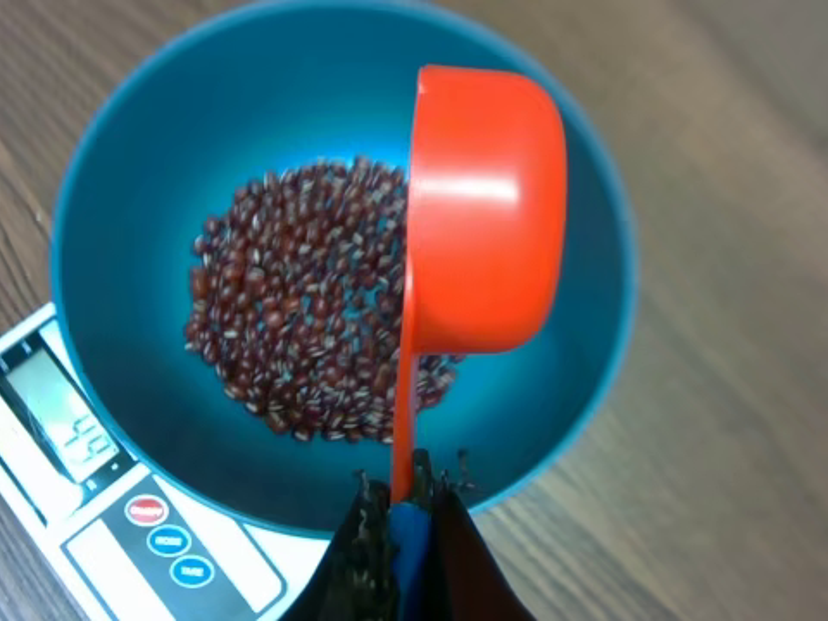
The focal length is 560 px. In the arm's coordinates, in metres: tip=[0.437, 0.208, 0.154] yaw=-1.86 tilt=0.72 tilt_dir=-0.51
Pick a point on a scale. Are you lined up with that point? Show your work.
Scale: at (154, 558)
Where the gripper would land if lowered vertically: (355, 481)
Offset right in the image ≈ -0.074 m
Offset up in the image ≈ -0.027 m
Image right, in the arm's axes = (cos(yaw), sin(yaw)) = (cos(-1.86), sin(-1.86)) = (-0.285, -0.958)
Image up, in the arm's axes = (-sin(yaw), cos(yaw)) = (0.958, -0.285)
Move = offset right * image right + offset up * image up = -0.074 * (-0.285, -0.958) + (-0.027) * (0.958, -0.285) = (-0.005, 0.079) m
Target = tip + move = (0.437, 0.208) + (-0.005, 0.079) = (0.432, 0.287) m
Length of the move = sqrt((-0.005)^2 + 0.079^2) = 0.079 m
Lined up (within 0.02 m)? 0.079 >= 0.02, so no
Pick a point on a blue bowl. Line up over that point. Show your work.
Blue bowl: at (280, 88)
Where the gripper would land if lowered vertically: (355, 481)
Offset right in the image ≈ -0.037 m
Offset up in the image ≈ 0.139 m
Image right, in the arm's axes = (cos(yaw), sin(yaw)) = (cos(-1.86), sin(-1.86)) = (-0.285, -0.958)
Image up, in the arm's axes = (-sin(yaw), cos(yaw)) = (0.958, -0.285)
Move = offset right * image right + offset up * image up = -0.037 * (-0.285, -0.958) + 0.139 * (0.958, -0.285) = (0.144, -0.004) m
Target = tip + move = (0.437, 0.208) + (0.144, -0.004) = (0.581, 0.204) m
Length of the move = sqrt(0.144^2 + (-0.004)^2) = 0.144 m
Lined up before moving (within 0.02 m)? 0.144 >= 0.02, so no
